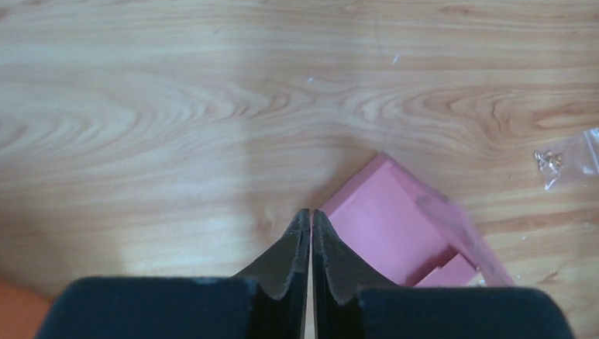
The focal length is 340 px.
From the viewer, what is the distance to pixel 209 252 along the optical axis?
0.835 feet

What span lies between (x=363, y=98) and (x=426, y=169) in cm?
7.9

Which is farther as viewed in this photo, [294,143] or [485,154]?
[485,154]

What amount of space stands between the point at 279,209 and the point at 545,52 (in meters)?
0.245

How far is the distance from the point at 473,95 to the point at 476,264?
0.148 m

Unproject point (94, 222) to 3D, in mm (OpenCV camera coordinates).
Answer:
(-142, 37, 237)

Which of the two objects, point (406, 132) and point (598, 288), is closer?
point (406, 132)

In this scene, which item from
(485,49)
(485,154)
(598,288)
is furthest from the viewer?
(598,288)

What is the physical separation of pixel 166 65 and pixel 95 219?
11.7 centimetres

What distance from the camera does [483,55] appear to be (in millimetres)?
252

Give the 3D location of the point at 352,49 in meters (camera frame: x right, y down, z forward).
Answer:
(0.037, -0.085, 0.236)

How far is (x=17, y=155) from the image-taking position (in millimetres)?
220

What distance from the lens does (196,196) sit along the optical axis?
0.799ft

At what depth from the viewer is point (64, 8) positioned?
20.6 cm

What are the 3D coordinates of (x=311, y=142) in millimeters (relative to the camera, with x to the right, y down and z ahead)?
(9, -20, 247)

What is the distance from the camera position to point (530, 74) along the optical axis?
0.857ft

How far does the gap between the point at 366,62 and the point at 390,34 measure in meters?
0.026

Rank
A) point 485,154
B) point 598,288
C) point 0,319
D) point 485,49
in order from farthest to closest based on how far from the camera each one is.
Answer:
point 598,288, point 485,154, point 485,49, point 0,319

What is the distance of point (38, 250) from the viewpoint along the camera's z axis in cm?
23.5

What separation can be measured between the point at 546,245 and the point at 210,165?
31.4 centimetres

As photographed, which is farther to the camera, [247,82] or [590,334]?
[590,334]

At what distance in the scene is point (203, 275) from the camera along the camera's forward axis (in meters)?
0.258

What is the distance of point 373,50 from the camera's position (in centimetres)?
23.9
